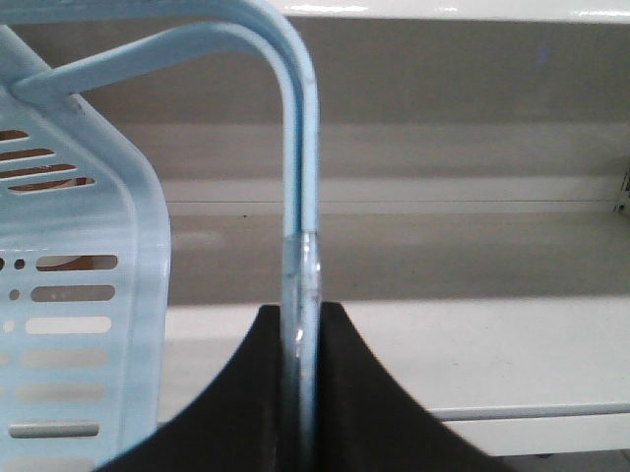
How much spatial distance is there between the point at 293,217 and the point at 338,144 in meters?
0.51

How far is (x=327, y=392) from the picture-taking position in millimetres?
83

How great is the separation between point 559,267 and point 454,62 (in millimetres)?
261

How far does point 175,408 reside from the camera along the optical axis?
35.5cm

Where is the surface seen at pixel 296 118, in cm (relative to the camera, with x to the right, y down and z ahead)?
(-0.2, -2.3, 11.5)

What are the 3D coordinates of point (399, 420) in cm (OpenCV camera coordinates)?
(1.4, 3.0, 7.2)

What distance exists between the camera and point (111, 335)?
247 millimetres

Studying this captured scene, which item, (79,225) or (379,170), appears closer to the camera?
(79,225)

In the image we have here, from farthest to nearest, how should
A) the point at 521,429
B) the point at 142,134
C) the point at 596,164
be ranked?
the point at 596,164 → the point at 142,134 → the point at 521,429

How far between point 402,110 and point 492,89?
103 millimetres

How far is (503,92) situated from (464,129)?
6.7 centimetres

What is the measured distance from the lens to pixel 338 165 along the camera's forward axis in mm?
627

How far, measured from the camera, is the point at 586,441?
38.5 cm

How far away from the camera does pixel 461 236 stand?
0.61 m

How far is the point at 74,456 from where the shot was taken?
25.1cm

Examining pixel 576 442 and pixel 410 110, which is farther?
pixel 410 110

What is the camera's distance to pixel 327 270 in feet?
1.75
